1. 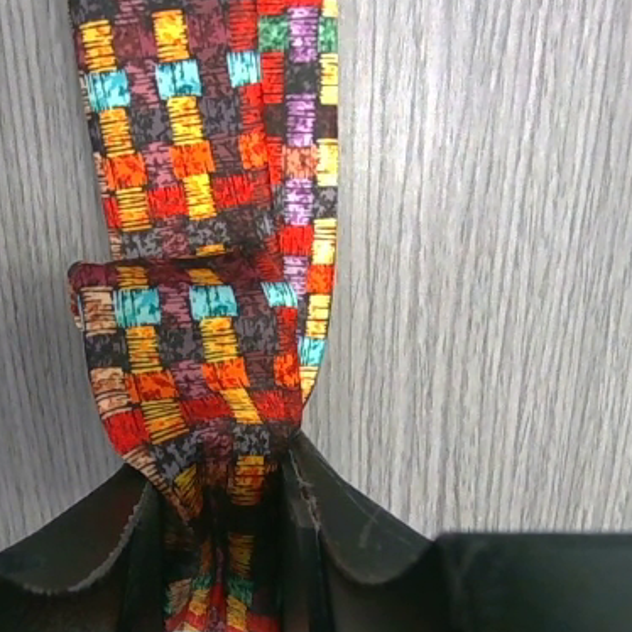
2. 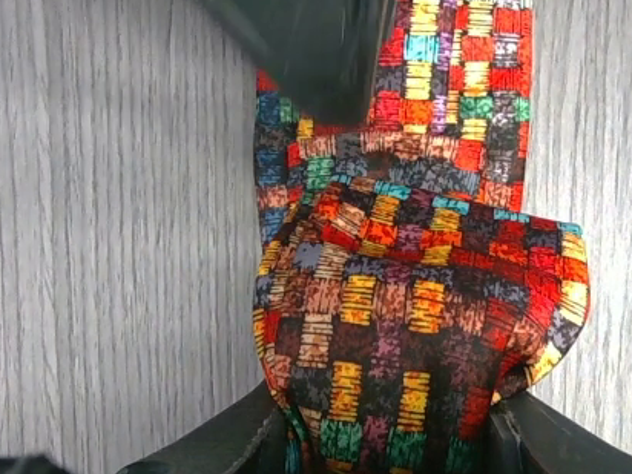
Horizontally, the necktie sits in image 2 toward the right.
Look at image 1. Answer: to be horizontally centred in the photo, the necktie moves right.
